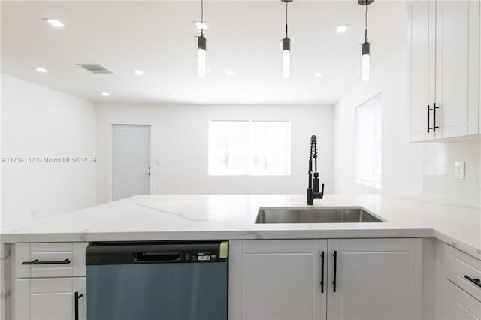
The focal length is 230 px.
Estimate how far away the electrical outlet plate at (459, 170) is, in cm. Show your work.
Edge pixels: (459, 161), (459, 178)
Actual size ≈ 12.3 cm
Apparent size = 178 - 161 = 17 px
Depth = focal length × actual size / apparent size = 230 × 12.3 / 17 = 166.4 cm
